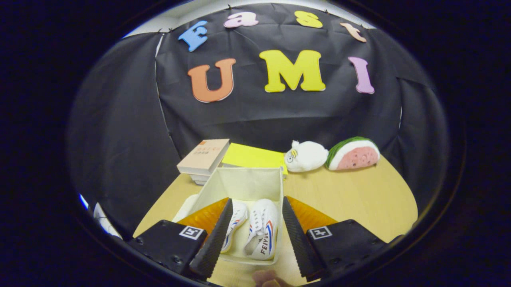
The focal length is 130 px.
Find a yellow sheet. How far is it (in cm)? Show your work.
Position in the image: (253, 156)
Edge pixels: (226, 153), (284, 163)
Apparent size = √((284 - 226)² + (163 - 153)²) = 59 px
True size ≈ 25.3 cm
Depth = focal length · true size / apparent size = 130 · 25.3 / 59 = 55.7 cm
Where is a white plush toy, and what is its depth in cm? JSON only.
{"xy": [306, 156], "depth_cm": 48.2}
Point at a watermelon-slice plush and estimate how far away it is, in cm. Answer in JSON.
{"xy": [353, 153], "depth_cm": 43.6}
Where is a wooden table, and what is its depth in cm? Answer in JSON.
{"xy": [351, 203], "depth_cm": 31.4}
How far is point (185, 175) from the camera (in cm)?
58.1
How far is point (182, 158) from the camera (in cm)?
89.2
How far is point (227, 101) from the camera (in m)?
0.683
